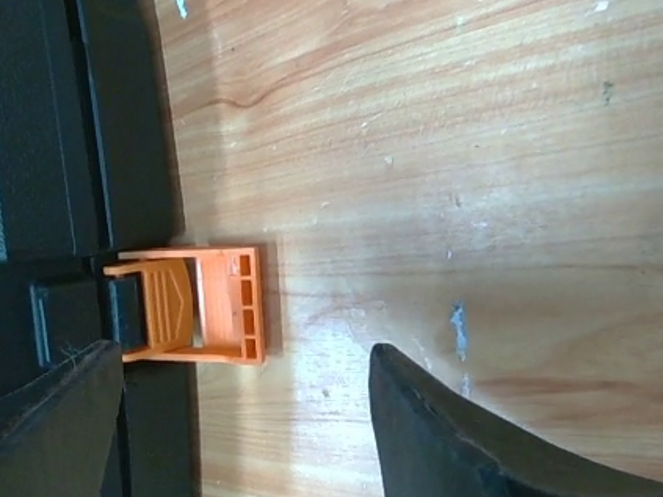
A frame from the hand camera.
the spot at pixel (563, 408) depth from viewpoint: 0.139 m
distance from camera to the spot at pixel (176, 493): 0.207 m
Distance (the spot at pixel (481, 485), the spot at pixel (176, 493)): 0.162 m
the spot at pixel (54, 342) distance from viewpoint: 0.168 m
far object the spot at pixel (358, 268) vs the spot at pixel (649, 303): The spot at pixel (358, 268)
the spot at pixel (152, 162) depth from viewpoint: 0.192 m
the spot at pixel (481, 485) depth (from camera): 0.074 m
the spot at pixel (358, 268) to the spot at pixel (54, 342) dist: 0.090 m
